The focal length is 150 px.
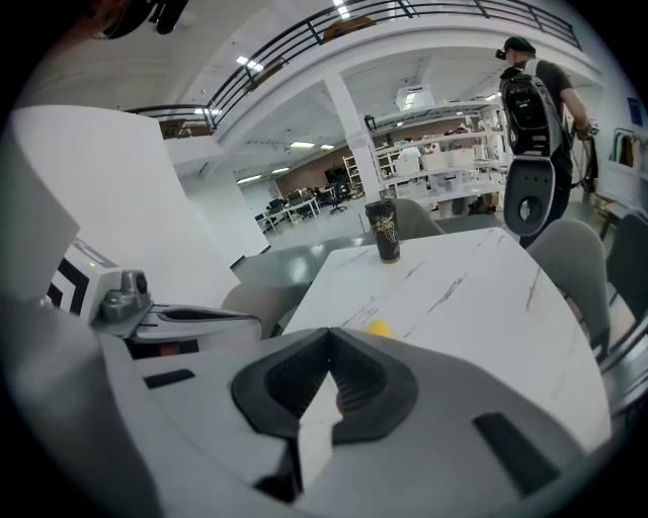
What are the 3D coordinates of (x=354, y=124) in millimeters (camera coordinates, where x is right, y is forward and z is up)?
(341, 1597, 1668)

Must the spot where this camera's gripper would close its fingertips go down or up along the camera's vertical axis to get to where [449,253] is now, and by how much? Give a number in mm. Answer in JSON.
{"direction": "up", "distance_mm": 57}

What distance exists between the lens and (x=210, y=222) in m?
3.230

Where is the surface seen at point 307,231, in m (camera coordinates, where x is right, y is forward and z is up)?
(-0.648, 4.669, 0.736)

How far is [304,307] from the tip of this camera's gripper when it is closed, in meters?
0.357

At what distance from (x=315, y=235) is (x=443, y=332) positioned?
12.905 ft

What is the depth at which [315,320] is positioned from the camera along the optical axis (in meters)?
0.384

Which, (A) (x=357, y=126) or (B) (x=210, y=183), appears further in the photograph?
(B) (x=210, y=183)

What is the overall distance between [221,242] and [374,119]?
4117 mm

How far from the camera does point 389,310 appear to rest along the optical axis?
0.331 metres

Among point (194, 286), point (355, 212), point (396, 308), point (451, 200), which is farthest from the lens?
point (355, 212)

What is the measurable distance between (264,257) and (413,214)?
3.572 meters

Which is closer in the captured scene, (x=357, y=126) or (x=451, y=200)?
(x=357, y=126)

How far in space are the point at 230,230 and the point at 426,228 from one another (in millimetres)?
4397

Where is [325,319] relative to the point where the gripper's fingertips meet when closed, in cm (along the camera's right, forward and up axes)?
(0.0, 27.0, -11.3)

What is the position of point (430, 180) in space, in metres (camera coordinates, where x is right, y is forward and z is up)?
(1.634, 2.030, 1.186)

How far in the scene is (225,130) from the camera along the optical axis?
6.388 ft

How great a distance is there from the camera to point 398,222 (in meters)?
0.838

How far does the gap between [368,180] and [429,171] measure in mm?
843

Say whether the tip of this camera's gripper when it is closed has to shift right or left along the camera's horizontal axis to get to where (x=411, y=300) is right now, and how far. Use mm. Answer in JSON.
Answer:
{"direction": "right", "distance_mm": 203}

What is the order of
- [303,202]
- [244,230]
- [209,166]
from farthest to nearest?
[303,202]
[244,230]
[209,166]

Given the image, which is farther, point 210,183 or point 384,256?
point 210,183

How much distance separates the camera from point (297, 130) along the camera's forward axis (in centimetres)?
328.1

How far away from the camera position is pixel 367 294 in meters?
0.399

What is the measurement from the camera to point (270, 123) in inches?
95.00

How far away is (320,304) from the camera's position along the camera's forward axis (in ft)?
1.418

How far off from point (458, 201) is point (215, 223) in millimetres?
5136
